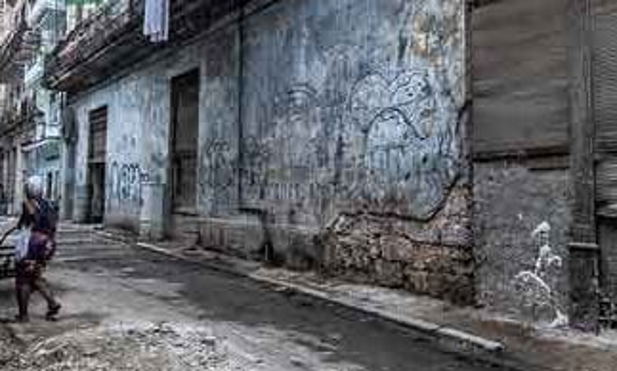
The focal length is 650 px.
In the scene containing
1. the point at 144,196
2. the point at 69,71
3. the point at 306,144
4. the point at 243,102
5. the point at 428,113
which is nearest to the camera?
the point at 428,113

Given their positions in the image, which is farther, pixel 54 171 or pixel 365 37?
pixel 54 171

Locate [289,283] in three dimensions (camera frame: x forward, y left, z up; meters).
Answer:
(9.77, 0.26, -1.46)

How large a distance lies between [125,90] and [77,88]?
5.42 m

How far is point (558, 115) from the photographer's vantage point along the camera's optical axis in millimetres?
6769

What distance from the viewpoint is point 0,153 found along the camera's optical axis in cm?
4384

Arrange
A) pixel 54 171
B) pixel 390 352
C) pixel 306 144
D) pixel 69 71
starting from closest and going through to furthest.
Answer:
pixel 390 352
pixel 306 144
pixel 69 71
pixel 54 171

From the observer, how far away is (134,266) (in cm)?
1233

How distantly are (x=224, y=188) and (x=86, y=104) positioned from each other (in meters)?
11.8

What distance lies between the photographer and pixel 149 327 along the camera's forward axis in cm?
652

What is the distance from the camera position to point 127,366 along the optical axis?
529 cm

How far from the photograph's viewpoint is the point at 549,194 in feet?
22.3

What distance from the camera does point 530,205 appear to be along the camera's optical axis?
6993 millimetres

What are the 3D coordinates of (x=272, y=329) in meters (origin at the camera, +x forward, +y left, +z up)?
(7.01, 0.37, -1.53)

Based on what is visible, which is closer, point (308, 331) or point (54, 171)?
point (308, 331)

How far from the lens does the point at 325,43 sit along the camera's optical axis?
1087 centimetres

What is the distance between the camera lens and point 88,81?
23069 mm

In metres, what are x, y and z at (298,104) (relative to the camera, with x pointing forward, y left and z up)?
(11.54, 0.13, 1.40)

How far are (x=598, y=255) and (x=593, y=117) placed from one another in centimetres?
141

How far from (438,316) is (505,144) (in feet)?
7.02

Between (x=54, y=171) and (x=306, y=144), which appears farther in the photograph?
(x=54, y=171)

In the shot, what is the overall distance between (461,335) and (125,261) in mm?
8452

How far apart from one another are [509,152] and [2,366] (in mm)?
5337
